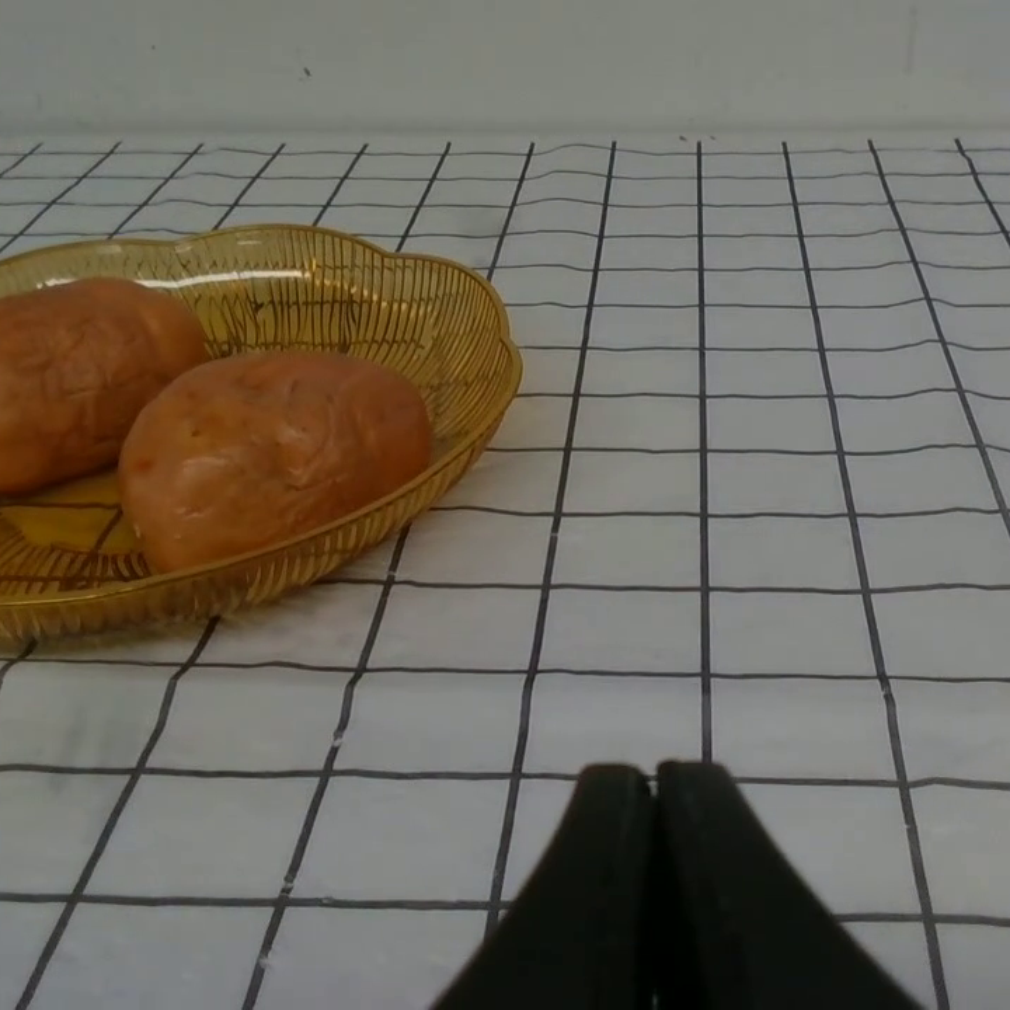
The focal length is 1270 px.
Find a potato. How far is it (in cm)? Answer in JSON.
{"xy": [45, 366], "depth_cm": 40.4}
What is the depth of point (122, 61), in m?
0.74
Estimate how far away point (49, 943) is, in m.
0.29
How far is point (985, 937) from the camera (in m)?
0.29
